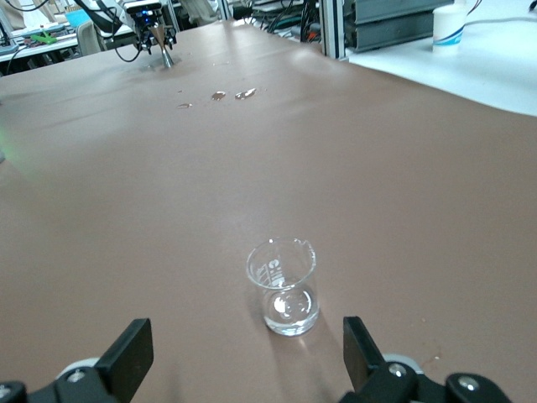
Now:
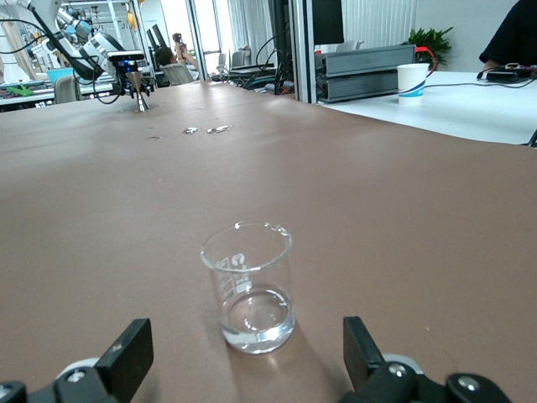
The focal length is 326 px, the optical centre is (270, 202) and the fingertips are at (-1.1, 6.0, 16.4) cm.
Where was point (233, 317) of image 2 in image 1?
[271, 307]
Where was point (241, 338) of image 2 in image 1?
[277, 324]
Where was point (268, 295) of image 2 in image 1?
[297, 293]
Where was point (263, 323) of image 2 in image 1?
[294, 314]
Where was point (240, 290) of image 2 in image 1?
[275, 284]
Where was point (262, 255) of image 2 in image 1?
[293, 262]
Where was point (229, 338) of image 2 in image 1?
[269, 323]
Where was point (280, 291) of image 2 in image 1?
[306, 287]
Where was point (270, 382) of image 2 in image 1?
[301, 358]
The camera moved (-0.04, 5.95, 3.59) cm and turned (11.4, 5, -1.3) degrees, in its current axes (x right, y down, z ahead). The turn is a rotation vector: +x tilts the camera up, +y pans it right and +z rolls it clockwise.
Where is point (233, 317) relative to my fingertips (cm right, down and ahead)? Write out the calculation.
Same point in image 1: (271, 307)
Lens distortion: small
Without the rotation = (271, 307) rotated by (-11.4, -5, 1.3) degrees = (238, 385)
Shift in y = 385 - 317 = 68 px
Pixels from centre = 385 - 202 = 183 px
Depth = (focal length * move down - pixels from centre * move ahead) / shift = (326 * 5.95 - 183 * 3.59) / 68 = (1939.7 - 656.97) / 68 = 1282.73 / 68 = 18.9 cm
Right of the camera = (x - centre x) * depth / focal length = (233 - 270) * 18.9 / 326 = -2.1 cm
Down from the camera = (y - centre y) * depth / focal length = (317 - 202) * 18.9 / 326 = 6.7 cm
Offset = (right, down, depth) - fingertips = (-2.1, 6.7, 18.9) - (-1.1, 6.0, 16.4) = (-1.0, 0.7, 2.5) cm
Would the fingertips close on that exact spot? no
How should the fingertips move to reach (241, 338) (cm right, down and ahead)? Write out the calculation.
Same point in image 1: (277, 324)
Lens distortion: small
Without the rotation = (277, 324) rotated by (-11.4, -5, 1.3) degrees = (244, 405)
Shift in y = 405 - 338 = 67 px
Pixels from centre = 405 - 202 = 203 px
Depth = (focal length * move down - pixels from centre * move ahead) / shift = (326 * 5.95 - 203 * 3.59) / 67 = (1939.7 - 728.77) / 67 = 1210.93 / 67 = 18.1 cm
Right of the camera = (x - centre x) * depth / focal length = (241 - 270) * 18.1 / 326 = -1.6 cm
Down from the camera = (y - centre y) * depth / focal length = (338 - 202) * 18.1 / 326 = 7.6 cm
Offset = (right, down, depth) - fingertips = (-1.6, 7.6, 18.1) - (-1.1, 6.0, 16.4) = (-0.5, 1.6, 1.7) cm
Would the fingertips close on that exact spot? no
